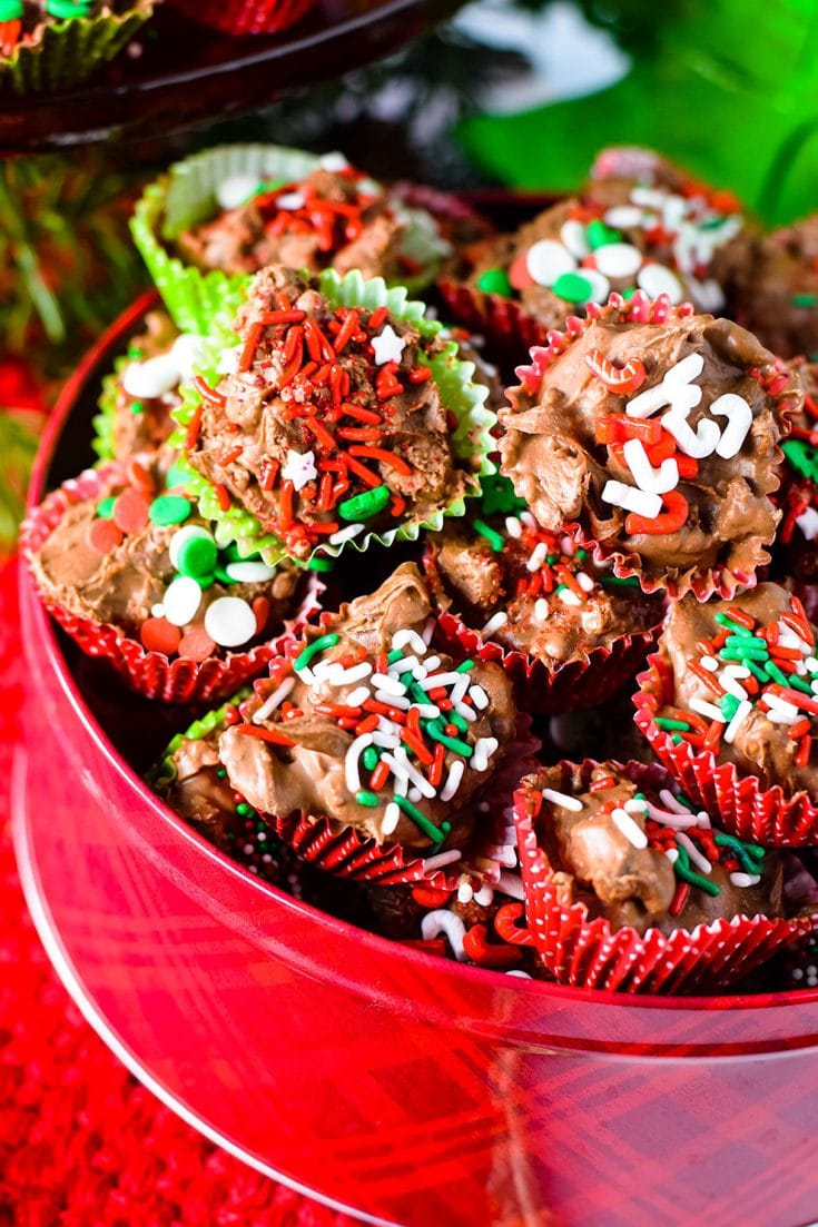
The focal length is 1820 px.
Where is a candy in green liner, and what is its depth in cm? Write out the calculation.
Location: (332, 419)
Edge pixels: (173, 439), (486, 409)
Apparent size = sqrt((486 - 173)^2 + (439 - 409)^2) = 314 px
True size: about 4.5 cm
Depth = focal length * true size / apparent size = 1820 * 4.5 / 314 = 26.1 cm
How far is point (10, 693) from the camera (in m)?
0.342
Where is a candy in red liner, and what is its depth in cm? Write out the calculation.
Location: (652, 443)
Edge pixels: (561, 333), (758, 566)
Apparent size = sqrt((758 - 561)^2 + (566 - 333)^2) = 305 px
True size: about 4.2 cm
Depth = focal length * true size / apparent size = 1820 * 4.2 / 305 = 25.1 cm
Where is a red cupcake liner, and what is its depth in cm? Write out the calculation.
Location: (769, 486)
Edge pixels: (609, 297), (722, 599)
Apparent size = sqrt((722 - 609)^2 + (599 - 297)^2) = 322 px
True size: about 4.5 cm
Depth = focal length * true size / apparent size = 1820 * 4.5 / 322 = 25.4 cm
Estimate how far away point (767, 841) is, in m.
0.249
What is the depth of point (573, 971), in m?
0.239
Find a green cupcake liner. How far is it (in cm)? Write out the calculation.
Location: (443, 377)
Edge pixels: (198, 500), (473, 365)
Apparent size = sqrt((473 - 198)^2 + (500 - 365)^2) = 306 px
True size: about 4.5 cm
Depth = focal length * true size / apparent size = 1820 * 4.5 / 306 = 26.8 cm
